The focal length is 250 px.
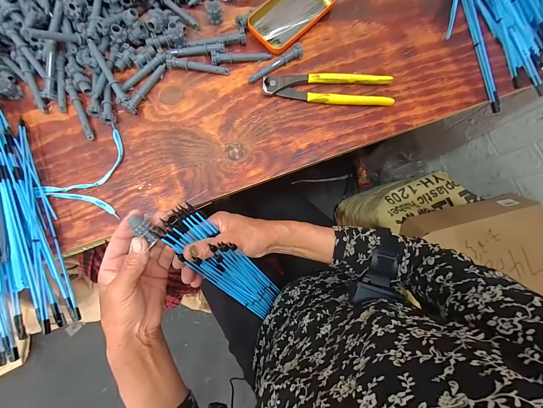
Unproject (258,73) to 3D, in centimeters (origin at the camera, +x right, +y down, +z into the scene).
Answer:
(-2.1, -20.7, 39.6)

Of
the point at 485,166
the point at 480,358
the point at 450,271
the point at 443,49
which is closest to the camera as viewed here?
the point at 480,358

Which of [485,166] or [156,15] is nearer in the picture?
[156,15]

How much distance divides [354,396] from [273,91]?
1.257 ft

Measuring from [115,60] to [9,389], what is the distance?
1.497 metres

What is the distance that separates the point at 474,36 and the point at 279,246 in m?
0.490

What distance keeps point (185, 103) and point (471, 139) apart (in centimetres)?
94.5

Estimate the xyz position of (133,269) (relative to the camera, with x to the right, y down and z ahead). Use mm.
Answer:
(-153, 73, 276)

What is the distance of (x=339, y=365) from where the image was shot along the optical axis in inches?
9.53

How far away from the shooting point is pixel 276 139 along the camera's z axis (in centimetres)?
38.9

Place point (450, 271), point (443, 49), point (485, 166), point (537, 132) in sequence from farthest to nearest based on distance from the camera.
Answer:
point (485, 166) > point (537, 132) > point (443, 49) > point (450, 271)

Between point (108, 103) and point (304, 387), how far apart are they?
46.3 centimetres

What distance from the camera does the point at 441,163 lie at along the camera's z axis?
1.018 meters

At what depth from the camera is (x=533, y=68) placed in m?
0.404

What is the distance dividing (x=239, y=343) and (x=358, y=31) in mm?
644

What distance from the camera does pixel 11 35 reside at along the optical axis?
378mm

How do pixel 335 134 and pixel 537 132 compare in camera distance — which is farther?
pixel 537 132

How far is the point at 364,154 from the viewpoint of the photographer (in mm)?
1149

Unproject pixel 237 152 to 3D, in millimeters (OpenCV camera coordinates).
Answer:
(-53, -79, 386)

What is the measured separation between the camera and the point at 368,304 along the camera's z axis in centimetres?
30.7

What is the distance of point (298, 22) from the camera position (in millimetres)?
419

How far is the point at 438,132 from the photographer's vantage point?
0.965 meters
